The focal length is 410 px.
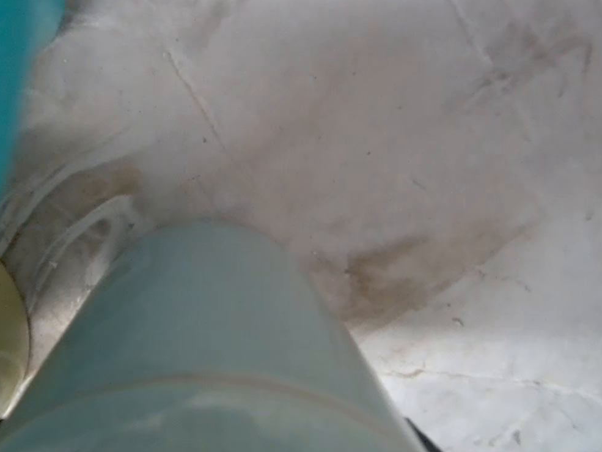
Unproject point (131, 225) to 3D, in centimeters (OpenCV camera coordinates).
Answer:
(-5.3, 0.0, 12.1)

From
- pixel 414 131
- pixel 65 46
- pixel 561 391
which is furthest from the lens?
pixel 561 391

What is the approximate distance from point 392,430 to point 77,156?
0.105 metres

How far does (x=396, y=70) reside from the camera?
0.412ft

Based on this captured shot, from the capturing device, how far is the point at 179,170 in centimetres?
12.0

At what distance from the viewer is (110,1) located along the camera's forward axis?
4.10 inches

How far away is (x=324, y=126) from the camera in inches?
4.93

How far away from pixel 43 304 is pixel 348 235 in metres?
0.101

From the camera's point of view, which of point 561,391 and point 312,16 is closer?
point 312,16

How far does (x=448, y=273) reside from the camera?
14.5 cm

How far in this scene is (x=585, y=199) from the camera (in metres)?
0.146

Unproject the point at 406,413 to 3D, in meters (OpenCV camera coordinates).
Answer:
(0.033, 0.059, 0.155)

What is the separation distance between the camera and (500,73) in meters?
0.132

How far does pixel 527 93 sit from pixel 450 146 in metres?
0.024

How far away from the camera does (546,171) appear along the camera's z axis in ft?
0.465

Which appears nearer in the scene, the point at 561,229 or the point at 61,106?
the point at 61,106
